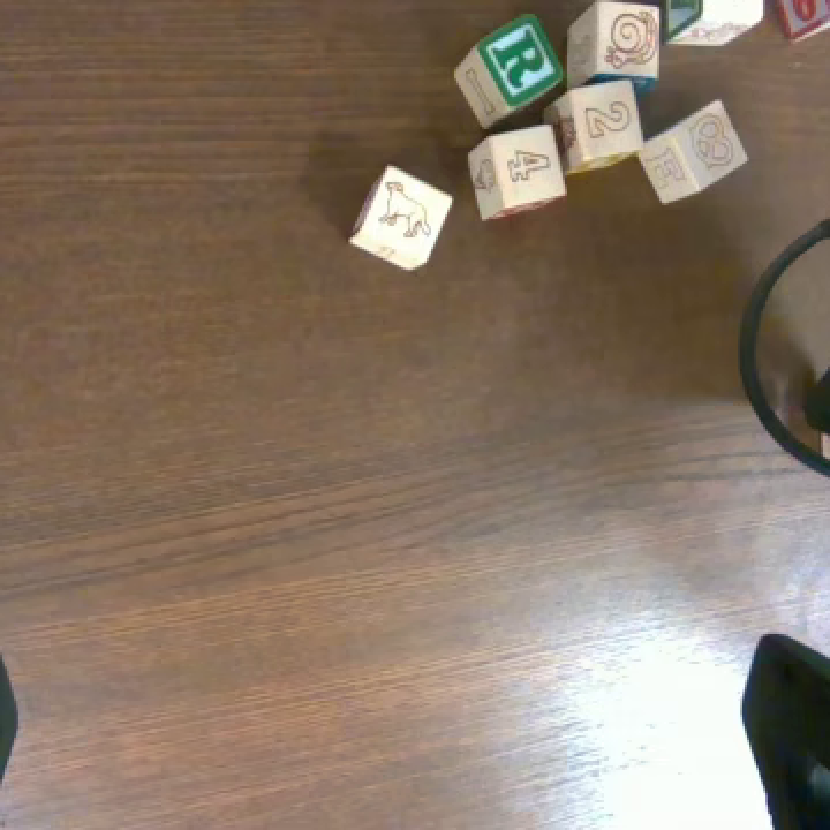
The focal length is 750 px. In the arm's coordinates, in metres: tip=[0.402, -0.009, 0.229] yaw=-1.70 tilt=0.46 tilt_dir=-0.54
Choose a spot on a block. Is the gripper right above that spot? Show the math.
Block: at (508, 72)
Going straight down, the gripper lands at: (276, 471)
Error right in the image: about 0.091 m
Error up in the image: about 0.168 m
Image right, in the arm's axes = (cos(yaw), sin(yaw)) = (cos(-1.70), sin(-1.70)) = (-0.129, -0.992)
Image up, in the arm's axes = (-sin(yaw), cos(yaw)) = (0.992, -0.129)
Move = error right * image right + error up * image up = 0.091 * (-0.129, -0.992) + 0.168 * (0.992, -0.129) = (0.155, -0.112) m
Target = tip + move = (0.402, -0.009) + (0.155, -0.112) = (0.557, -0.121) m
Length of the move = sqrt(0.155^2 + (-0.112)^2) = 0.191 m
Lined up (within 0.02 m)? 0.191 >= 0.02, so no
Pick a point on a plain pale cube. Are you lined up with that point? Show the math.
Plain pale cube: at (406, 208)
Going straight down, the gripper lands at: (276, 471)
Error right in the image: about 0.049 m
Error up in the image: about 0.110 m
Image right, in the arm's axes = (cos(yaw), sin(yaw)) = (cos(-1.70), sin(-1.70)) = (-0.129, -0.992)
Image up, in the arm's axes = (-sin(yaw), cos(yaw)) = (0.992, -0.129)
Move = error right * image right + error up * image up = 0.049 * (-0.129, -0.992) + 0.110 * (0.992, -0.129) = (0.103, -0.063) m
Target = tip + move = (0.402, -0.009) + (0.103, -0.063) = (0.505, -0.072) m
Length of the move = sqrt(0.103^2 + (-0.063)^2) = 0.121 m
Lined up (within 0.02 m)? 0.121 >= 0.02, so no
